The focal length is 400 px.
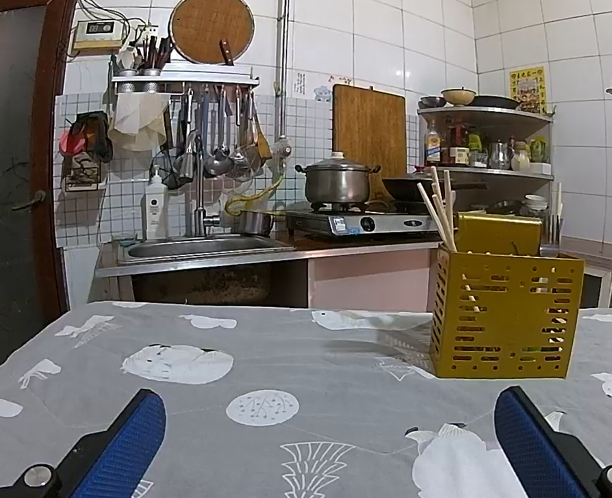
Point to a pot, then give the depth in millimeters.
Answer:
(338,182), 1435 millimeters

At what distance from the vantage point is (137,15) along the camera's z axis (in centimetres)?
135.0

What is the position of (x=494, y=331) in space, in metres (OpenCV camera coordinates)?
(0.186, 0.080, 0.362)

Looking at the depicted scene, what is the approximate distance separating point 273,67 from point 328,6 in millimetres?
477

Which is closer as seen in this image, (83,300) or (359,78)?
(83,300)

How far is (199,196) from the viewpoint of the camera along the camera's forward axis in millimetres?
1524

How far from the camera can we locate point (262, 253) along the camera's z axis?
111.8 centimetres

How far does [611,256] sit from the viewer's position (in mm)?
1186

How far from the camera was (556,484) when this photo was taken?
61mm

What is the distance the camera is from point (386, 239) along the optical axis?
4.512ft

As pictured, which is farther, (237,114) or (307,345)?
(237,114)

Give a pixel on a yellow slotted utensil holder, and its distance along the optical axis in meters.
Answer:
(507, 321), 0.359 meters

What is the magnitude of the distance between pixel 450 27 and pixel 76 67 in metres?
2.064

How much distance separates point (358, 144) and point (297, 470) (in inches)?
69.82

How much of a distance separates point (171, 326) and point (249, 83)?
1.293 metres

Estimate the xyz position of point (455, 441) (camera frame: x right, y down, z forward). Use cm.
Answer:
(11.3, 14.6, 26.5)

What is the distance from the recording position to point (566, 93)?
170.3 cm

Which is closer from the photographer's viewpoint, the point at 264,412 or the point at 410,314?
the point at 264,412

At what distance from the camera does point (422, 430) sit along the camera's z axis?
0.937 ft

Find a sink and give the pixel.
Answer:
(204, 250)
